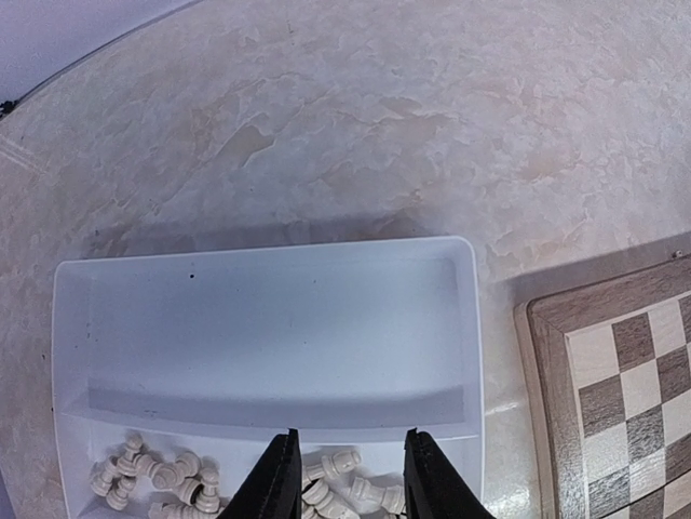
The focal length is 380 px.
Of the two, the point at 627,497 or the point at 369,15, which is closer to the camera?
the point at 627,497

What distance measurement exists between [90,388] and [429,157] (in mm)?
290

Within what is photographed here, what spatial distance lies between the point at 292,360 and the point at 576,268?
18.7 centimetres

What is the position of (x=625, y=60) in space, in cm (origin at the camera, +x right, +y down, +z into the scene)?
(25.2, -18.1, 24.6)

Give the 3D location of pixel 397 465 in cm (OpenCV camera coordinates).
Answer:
(3.0, 11.9, 19.9)

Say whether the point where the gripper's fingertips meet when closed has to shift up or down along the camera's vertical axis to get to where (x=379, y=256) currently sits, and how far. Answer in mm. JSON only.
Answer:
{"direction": "up", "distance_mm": 53}

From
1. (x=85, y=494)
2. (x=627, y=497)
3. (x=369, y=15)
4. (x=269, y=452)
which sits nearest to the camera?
(x=269, y=452)

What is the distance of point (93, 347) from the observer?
0.231 meters

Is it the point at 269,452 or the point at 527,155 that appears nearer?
the point at 269,452

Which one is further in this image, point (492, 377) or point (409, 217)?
point (409, 217)

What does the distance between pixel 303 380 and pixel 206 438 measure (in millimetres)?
76

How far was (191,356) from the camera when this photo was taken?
22.4 cm

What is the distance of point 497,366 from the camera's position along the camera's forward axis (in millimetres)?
208

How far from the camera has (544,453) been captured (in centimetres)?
17.9

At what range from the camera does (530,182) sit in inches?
9.05

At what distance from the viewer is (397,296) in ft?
0.719

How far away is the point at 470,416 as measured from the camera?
189 millimetres

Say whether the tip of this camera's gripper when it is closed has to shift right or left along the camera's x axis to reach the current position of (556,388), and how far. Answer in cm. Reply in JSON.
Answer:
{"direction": "right", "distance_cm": 11.3}

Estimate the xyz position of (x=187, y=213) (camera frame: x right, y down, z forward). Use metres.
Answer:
(-0.110, -0.032, 0.247)

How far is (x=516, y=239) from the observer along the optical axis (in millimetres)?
223

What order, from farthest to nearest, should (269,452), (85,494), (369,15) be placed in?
(369,15) > (85,494) > (269,452)

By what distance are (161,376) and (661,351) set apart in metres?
0.319

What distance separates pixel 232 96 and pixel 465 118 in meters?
0.173

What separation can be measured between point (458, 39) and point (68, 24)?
1.289ft

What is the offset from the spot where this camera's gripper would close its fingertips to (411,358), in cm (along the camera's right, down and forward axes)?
(3.6, 0.5, 11.8)

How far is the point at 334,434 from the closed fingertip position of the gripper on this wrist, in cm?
12.2

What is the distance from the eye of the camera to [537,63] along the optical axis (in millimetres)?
250
